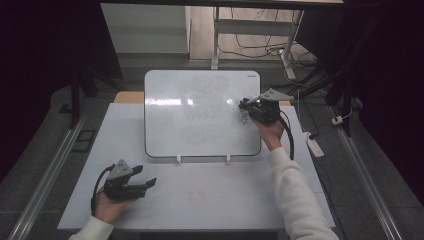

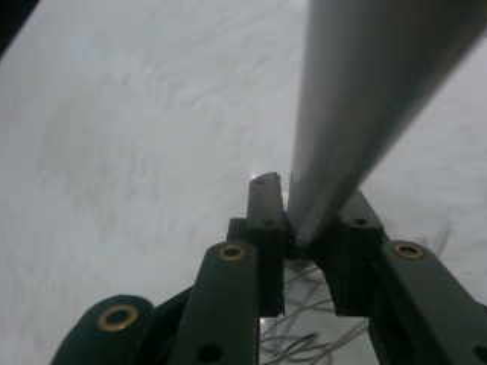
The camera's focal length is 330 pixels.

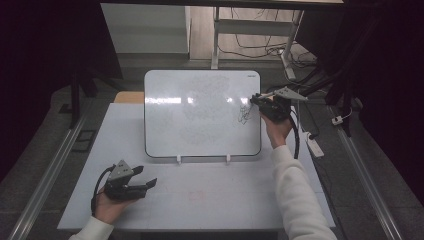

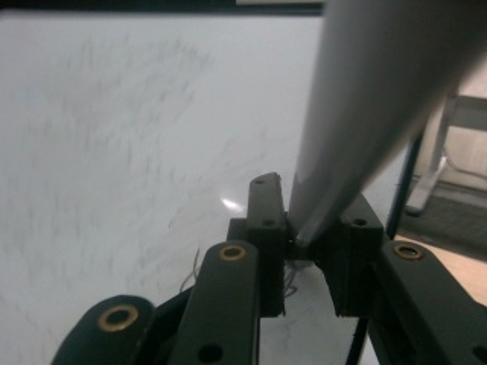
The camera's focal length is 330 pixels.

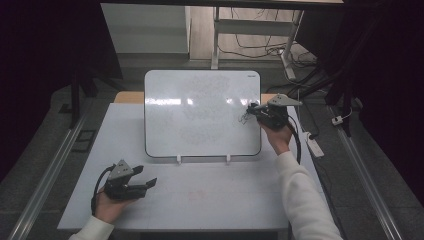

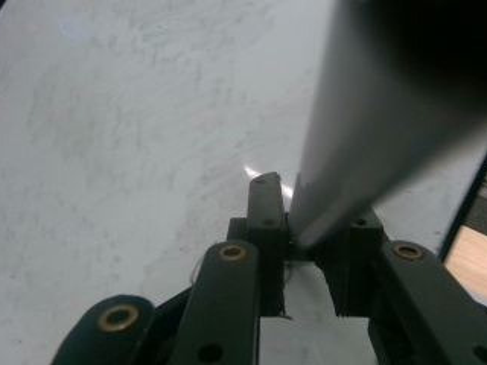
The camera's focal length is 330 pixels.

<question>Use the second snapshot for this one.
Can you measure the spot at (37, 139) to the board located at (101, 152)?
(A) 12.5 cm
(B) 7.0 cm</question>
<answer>(B) 7.0 cm</answer>
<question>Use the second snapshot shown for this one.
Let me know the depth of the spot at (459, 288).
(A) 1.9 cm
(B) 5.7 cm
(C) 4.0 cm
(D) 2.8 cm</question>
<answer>(B) 5.7 cm</answer>
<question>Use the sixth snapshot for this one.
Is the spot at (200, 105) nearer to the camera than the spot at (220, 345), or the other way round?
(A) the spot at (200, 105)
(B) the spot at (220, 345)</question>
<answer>(B) the spot at (220, 345)</answer>
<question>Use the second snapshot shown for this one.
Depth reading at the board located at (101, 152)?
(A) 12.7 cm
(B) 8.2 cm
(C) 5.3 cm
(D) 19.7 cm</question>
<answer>(D) 19.7 cm</answer>
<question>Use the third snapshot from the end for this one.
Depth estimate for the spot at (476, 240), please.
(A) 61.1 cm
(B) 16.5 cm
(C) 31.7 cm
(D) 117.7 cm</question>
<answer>(D) 117.7 cm</answer>
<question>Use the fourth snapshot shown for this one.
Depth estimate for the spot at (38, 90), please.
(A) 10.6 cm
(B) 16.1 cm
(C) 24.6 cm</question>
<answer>(C) 24.6 cm</answer>
